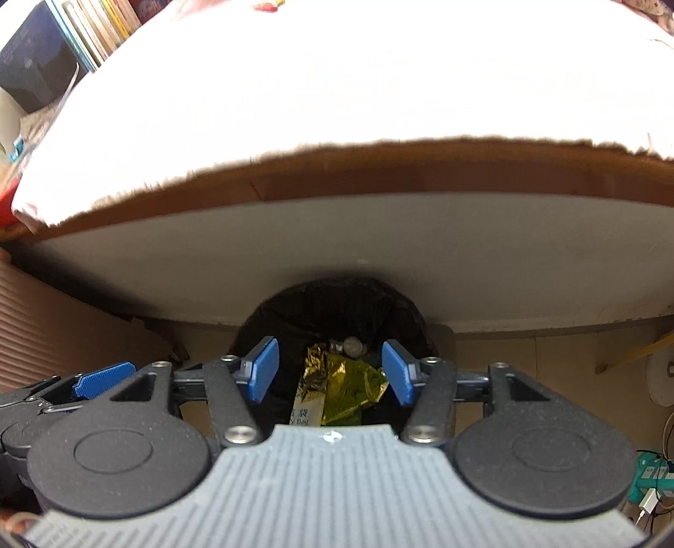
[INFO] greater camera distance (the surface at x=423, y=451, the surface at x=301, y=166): the surface at x=301, y=166
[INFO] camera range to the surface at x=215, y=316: 0.749 m
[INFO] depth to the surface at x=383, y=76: 0.180 m
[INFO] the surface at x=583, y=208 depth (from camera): 0.222 m
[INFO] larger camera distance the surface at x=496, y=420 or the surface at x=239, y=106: the surface at x=239, y=106
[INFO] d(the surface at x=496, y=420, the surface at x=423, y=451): 0.019 m
